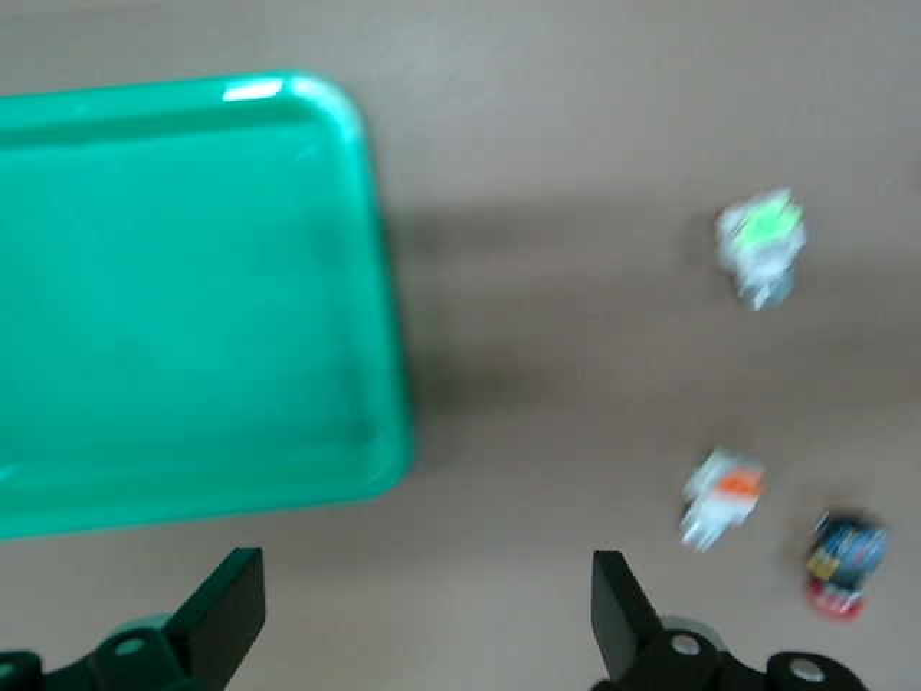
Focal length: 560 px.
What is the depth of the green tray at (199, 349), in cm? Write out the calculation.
Physical size: about 26.6 cm
Opposite edges: (167, 84), (208, 515)
Size in the image = sqrt((208 - 167)^2 + (515 - 84)^2) = 433 px
Depth = focal length * physical size / size in the image = 560 * 26.6 / 433 = 34.4 cm
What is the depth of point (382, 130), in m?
0.32
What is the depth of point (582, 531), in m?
0.43
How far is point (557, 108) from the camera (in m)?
0.33
